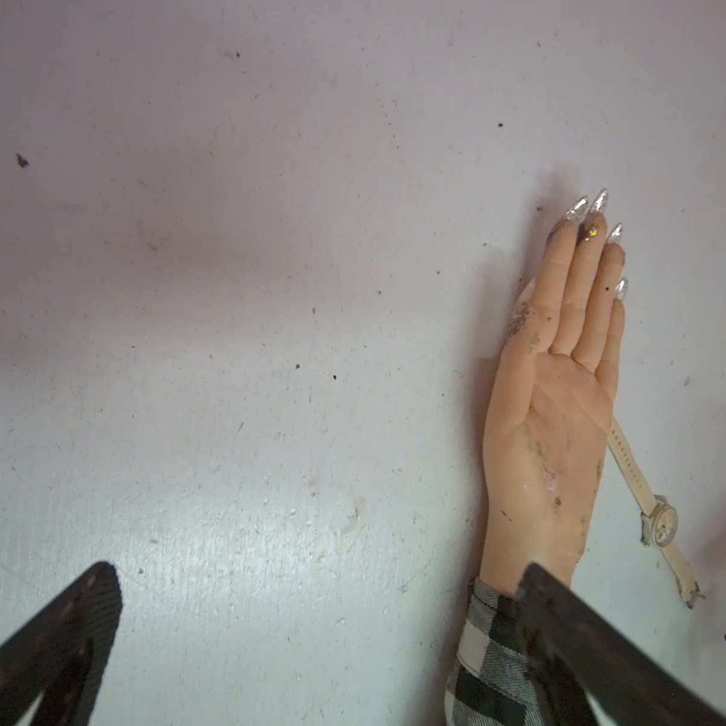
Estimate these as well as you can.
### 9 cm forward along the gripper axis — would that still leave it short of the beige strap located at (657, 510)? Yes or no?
yes

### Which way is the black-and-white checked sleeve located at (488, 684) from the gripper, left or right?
right

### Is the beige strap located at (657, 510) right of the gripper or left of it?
right

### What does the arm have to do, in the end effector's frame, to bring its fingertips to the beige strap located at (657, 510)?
right by 26.3 cm, down by 14.5 cm, forward by 16.1 cm

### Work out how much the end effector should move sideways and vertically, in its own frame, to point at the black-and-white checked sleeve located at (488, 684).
right by 9.1 cm, down by 14.2 cm

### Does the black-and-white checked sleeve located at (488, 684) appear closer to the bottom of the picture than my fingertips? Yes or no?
yes

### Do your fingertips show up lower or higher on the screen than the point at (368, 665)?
higher

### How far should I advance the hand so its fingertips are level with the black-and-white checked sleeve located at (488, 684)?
5.0 cm

